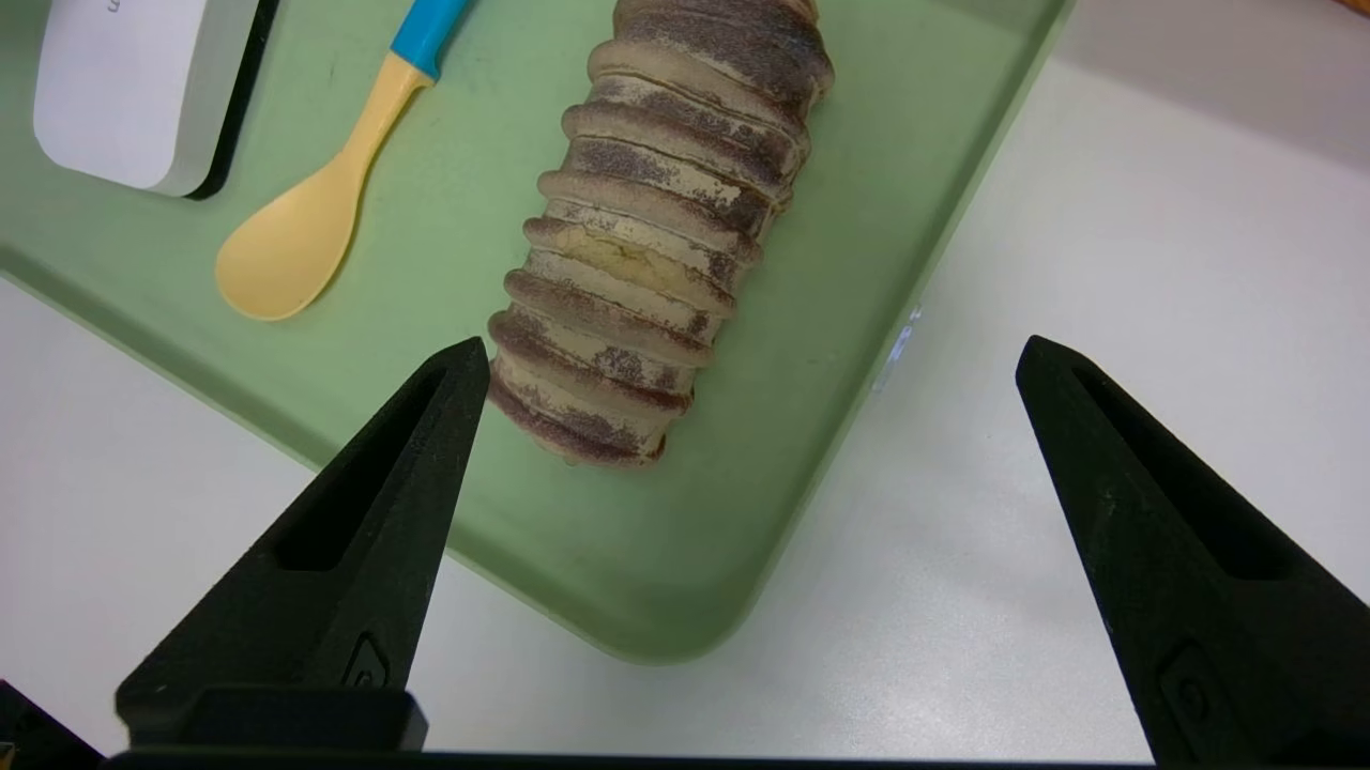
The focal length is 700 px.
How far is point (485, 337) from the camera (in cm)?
23.5
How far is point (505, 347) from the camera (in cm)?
19.1
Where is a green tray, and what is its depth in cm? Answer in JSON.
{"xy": [635, 552], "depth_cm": 22.4}
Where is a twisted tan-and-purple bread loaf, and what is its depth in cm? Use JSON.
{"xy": [711, 71], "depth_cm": 18.4}
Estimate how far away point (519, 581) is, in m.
0.230
